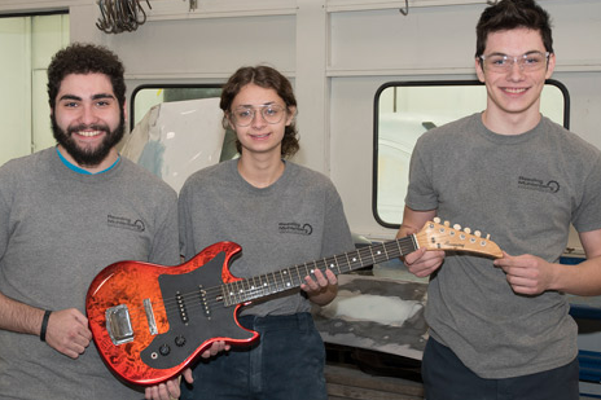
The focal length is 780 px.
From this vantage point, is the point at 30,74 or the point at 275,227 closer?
the point at 275,227

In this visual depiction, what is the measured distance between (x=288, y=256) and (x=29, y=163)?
845 millimetres

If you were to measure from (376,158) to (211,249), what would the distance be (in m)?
2.97

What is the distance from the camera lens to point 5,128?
9983 millimetres

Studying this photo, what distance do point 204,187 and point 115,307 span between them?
1.71ft

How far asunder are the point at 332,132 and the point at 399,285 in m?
1.29

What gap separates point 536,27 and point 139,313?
145 cm

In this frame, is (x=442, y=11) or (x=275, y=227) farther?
(x=442, y=11)

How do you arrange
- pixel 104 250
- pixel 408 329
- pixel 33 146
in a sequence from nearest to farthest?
pixel 104 250 → pixel 408 329 → pixel 33 146

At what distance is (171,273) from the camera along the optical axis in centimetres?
242

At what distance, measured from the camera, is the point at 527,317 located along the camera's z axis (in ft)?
7.51

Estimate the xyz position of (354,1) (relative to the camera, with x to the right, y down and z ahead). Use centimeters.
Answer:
(35, -130, 517)

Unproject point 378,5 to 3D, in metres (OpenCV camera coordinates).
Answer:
(0.50, -1.25, 5.08)

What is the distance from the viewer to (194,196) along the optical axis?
2.59m

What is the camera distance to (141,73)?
6.07 metres

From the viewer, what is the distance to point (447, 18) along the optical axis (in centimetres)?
494

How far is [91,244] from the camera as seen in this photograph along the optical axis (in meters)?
2.23

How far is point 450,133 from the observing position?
2432mm

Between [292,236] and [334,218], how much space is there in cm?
19

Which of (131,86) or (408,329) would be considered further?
(131,86)

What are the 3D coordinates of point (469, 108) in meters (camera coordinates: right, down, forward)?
(1.09, -0.60, 5.11)

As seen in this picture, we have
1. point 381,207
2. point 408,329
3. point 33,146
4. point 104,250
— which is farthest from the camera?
point 33,146

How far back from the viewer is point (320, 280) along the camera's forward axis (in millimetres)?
2480
